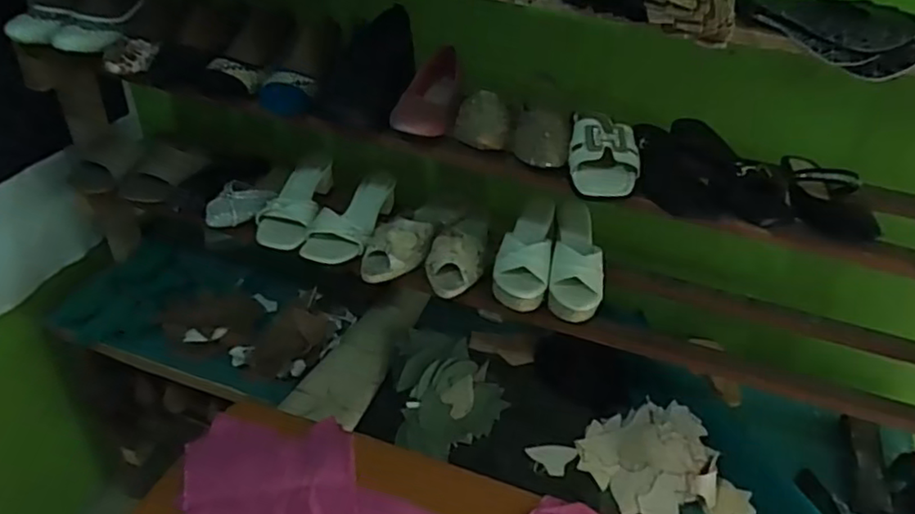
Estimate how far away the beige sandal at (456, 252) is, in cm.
105.4
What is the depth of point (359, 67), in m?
0.887
